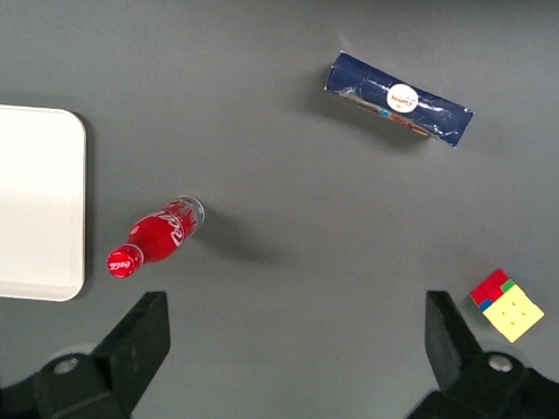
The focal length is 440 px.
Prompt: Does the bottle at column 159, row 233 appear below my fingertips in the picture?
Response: no

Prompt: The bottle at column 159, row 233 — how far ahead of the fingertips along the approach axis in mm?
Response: 315

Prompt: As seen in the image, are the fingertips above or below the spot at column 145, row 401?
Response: above

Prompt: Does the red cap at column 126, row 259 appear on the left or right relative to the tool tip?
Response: left

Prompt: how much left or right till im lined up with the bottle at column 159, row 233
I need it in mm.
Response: left: 168

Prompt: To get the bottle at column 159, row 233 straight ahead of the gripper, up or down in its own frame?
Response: down

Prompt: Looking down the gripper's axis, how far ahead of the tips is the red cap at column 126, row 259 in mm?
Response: 256

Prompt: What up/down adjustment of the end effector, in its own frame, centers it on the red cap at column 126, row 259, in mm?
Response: down: 87

